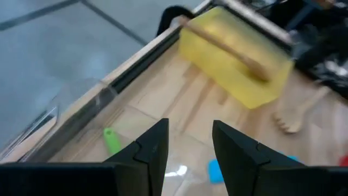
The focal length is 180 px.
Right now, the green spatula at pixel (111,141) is 21.6 cm from the gripper tips.
